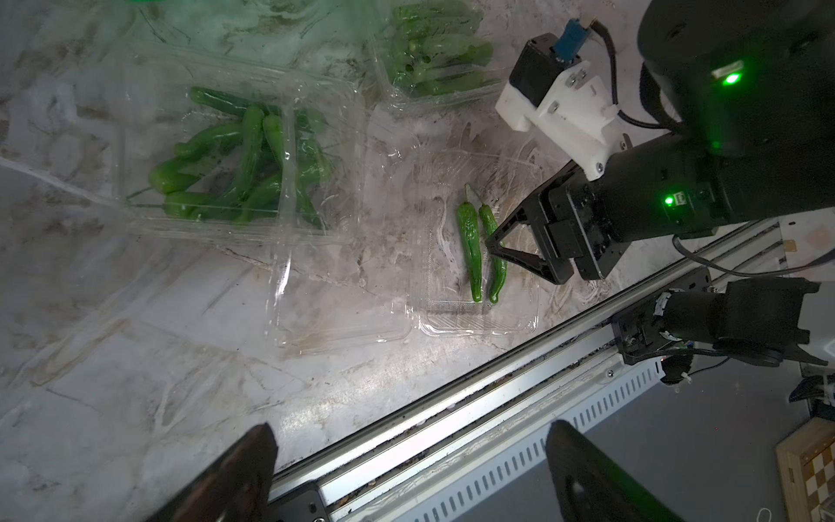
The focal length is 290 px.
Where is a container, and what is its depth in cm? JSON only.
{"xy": [158, 109], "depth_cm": 26.1}
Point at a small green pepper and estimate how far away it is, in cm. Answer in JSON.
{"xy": [468, 218], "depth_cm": 32.9}
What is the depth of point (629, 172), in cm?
17.6
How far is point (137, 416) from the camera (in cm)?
25.4
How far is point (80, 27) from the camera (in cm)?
24.6
